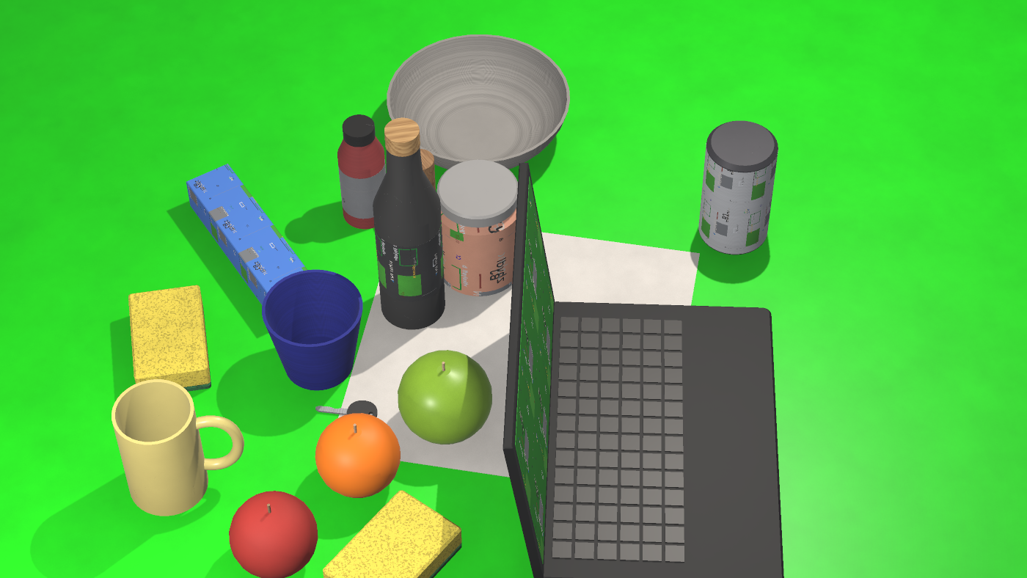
I'm wondering how far the mug located at (174,459) is from the bottle located at (360,170).
Options: 36 cm | 112 cm | 63 cm
36 cm
What's the z-distance of the point at (890,83) from the camera?
Options: 150 cm | 215 cm | 105 cm | 73 cm
215 cm
Camera distance of the bottle located at (360,170)?
Options: 428 cm | 196 cm
196 cm
I want to know how far the laptop located at (638,430) is from the sponge located at (170,337).
Options: 86 cm | 43 cm
43 cm
Depth estimate for the sponge located at (170,337), please.
Options: 83 cm | 125 cm | 287 cm | 190 cm
190 cm
